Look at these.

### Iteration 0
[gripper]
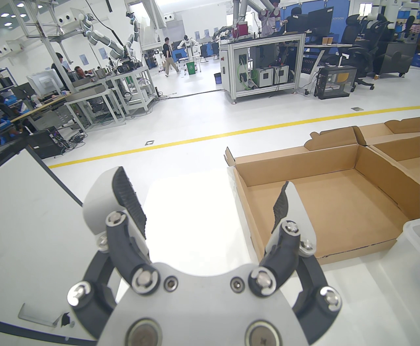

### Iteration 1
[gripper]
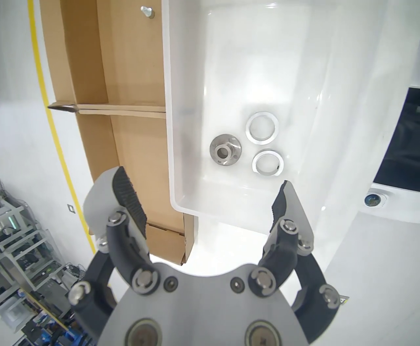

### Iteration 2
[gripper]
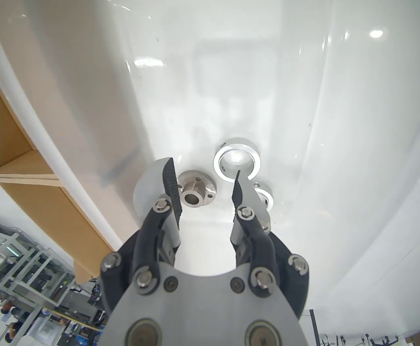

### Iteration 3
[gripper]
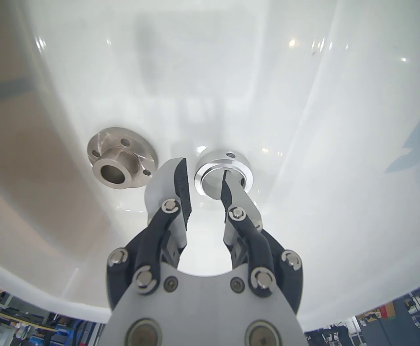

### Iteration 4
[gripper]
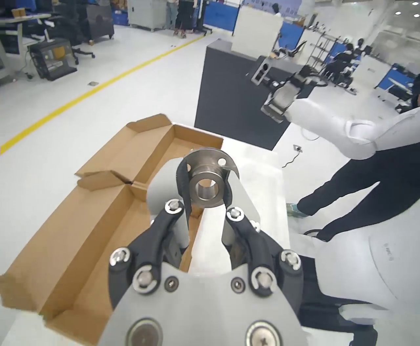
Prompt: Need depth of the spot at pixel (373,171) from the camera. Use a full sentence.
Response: In camera coordinates, the spot at pixel (373,171) has a depth of 0.81 metres.

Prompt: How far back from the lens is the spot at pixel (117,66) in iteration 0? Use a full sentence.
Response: The distance between the camera and the spot at pixel (117,66) in iteration 0 comes out to 3.04 metres.

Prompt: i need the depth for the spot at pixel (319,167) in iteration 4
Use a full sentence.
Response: Looking through the camera, the spot at pixel (319,167) in iteration 4 is about 1.95 metres away.

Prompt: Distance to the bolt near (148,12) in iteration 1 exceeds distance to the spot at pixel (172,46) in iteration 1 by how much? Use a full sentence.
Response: Subtracting the depth of the spot at pixel (172,46) in iteration 1 from that of the bolt near (148,12) in iteration 1 gives 0.06 metres.

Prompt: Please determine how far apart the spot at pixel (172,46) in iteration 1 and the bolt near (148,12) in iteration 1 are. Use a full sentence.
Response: A straight line from the spot at pixel (172,46) in iteration 1 to the bolt near (148,12) in iteration 1 would be 0.14 metres long.

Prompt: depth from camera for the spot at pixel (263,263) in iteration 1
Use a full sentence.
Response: The range from the camera to the spot at pixel (263,263) in iteration 1 is 0.07 metres.

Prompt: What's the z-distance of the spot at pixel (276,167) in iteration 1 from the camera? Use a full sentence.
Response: Seen from the camera, the spot at pixel (276,167) in iteration 1 lies at a depth of 0.26 metres.

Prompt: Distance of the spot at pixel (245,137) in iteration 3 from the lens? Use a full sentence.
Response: The spot at pixel (245,137) in iteration 3 sits 0.12 metres from the camera.

